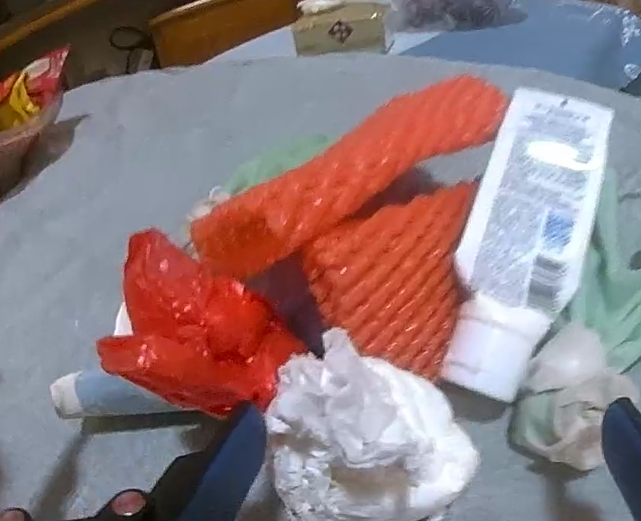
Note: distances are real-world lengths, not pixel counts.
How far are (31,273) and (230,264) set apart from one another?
26.5 centimetres

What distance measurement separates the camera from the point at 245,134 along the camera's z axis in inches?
15.71

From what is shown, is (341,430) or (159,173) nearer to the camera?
(341,430)

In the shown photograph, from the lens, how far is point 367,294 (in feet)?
0.447

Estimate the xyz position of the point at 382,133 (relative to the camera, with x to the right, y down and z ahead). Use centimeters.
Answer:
(2.1, -4.5, 16.2)

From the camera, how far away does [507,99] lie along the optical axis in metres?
0.187

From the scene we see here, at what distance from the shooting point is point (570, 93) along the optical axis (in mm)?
344

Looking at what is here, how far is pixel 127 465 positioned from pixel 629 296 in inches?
8.29

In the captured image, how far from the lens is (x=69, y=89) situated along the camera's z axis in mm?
1384

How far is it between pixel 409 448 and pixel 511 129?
0.136 meters

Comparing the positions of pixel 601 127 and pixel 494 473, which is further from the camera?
pixel 601 127

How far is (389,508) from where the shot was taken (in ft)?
0.356

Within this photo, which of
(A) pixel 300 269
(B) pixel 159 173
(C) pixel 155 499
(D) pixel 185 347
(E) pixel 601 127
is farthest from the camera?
(B) pixel 159 173

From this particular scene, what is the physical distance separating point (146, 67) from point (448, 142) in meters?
1.461

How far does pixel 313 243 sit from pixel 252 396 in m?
0.046

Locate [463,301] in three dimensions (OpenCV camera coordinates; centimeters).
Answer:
(4.8, 1.4, 15.3)

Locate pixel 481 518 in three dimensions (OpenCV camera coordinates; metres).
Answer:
(0.046, 0.081, 0.125)

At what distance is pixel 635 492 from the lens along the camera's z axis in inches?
2.81

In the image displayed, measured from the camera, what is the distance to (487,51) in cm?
49.7

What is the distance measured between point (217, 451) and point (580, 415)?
0.333ft

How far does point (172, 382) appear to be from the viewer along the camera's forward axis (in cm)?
11.0

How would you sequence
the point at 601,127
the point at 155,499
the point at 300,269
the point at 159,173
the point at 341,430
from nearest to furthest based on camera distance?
the point at 155,499 < the point at 341,430 < the point at 300,269 < the point at 601,127 < the point at 159,173

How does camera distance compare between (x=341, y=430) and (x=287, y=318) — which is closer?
(x=341, y=430)
